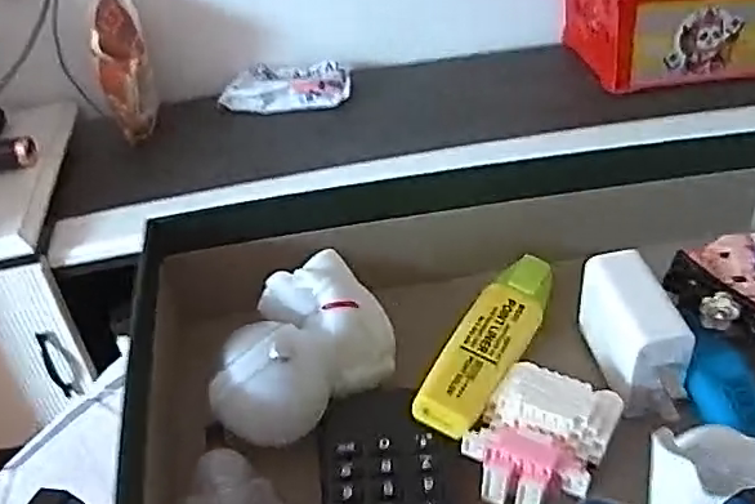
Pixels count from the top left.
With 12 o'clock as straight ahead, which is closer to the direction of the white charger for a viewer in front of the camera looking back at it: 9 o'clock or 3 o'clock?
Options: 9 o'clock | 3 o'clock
9 o'clock

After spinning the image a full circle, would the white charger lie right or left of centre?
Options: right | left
right

